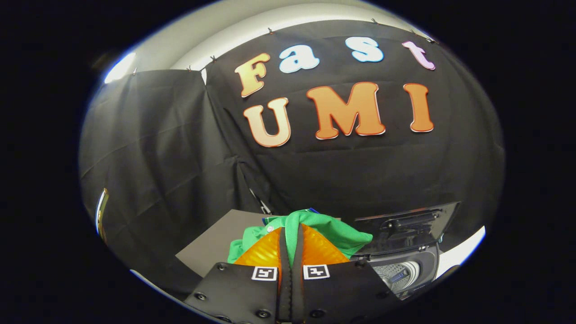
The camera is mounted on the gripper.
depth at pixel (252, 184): 1189 mm
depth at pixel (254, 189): 1205 mm
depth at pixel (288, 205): 1191 mm
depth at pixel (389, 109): 598 mm
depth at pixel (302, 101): 775 mm
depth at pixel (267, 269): 63 mm
